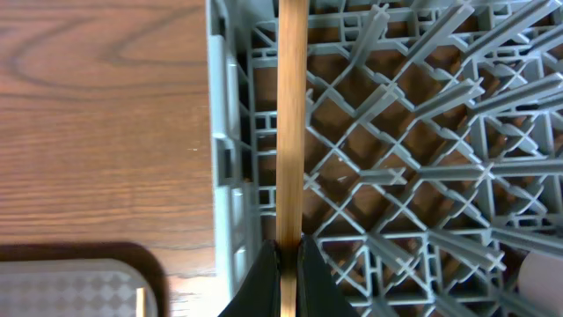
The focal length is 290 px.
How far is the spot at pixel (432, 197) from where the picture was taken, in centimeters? About 25.7 cm
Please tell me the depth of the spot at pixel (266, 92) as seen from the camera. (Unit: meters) About 0.269 m
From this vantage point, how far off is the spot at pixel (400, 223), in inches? About 10.0 in
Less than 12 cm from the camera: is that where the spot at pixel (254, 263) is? Yes
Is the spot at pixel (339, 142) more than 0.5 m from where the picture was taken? No
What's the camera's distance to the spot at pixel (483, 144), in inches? About 9.7 in
